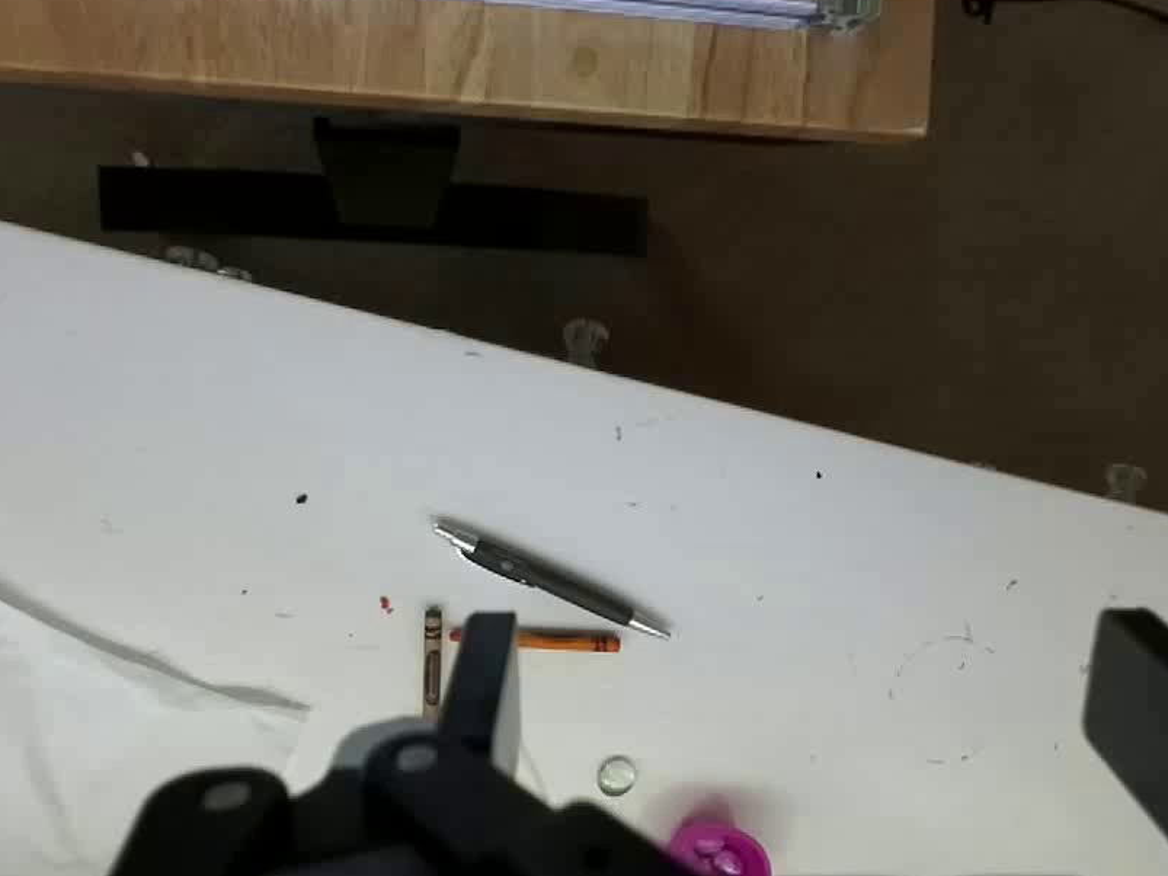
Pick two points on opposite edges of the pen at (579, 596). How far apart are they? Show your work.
Actual size ≈ 13.6 cm
Edges: (434, 528), (665, 636)
Size in pixels = √((665 - 434)² + (636 - 528)²) = 255 px
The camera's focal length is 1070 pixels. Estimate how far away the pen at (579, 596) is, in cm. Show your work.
Distance = focal length × actual size / size in pixels = 1070 × 13.6 / 255 = 57.1 cm
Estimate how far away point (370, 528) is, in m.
0.535
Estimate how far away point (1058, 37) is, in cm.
140.8
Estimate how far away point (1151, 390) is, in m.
1.495
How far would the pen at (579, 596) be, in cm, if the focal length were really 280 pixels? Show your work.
Distance = focal length × actual size / size in pixels = 280 × 13.6 / 255 = 14.9 cm
